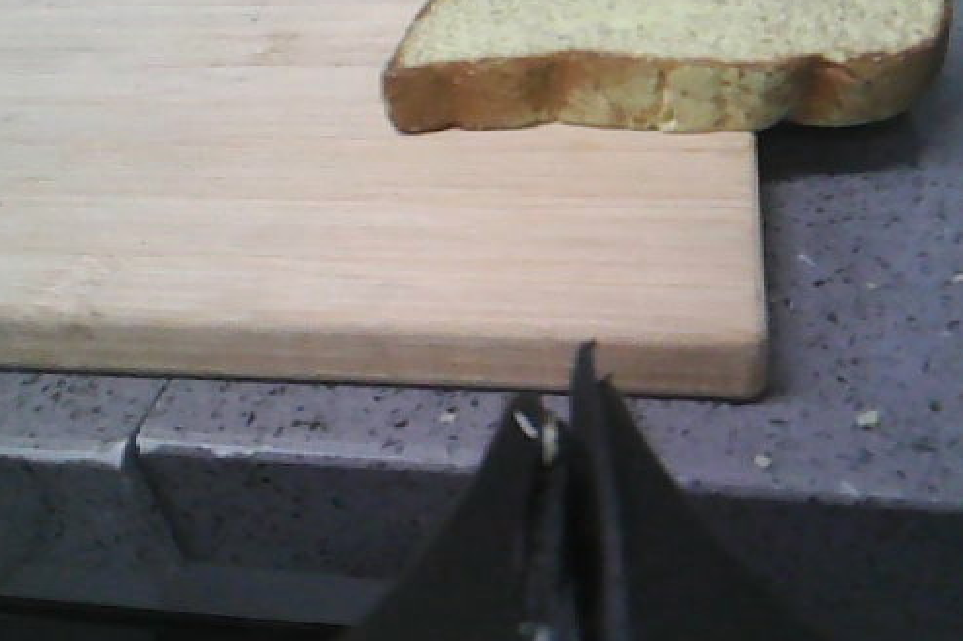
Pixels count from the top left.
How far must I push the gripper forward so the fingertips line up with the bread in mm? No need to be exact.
about 158 millimetres
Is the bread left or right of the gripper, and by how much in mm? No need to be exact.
right by 31 millimetres
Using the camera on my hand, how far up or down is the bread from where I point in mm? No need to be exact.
up by 28 millimetres
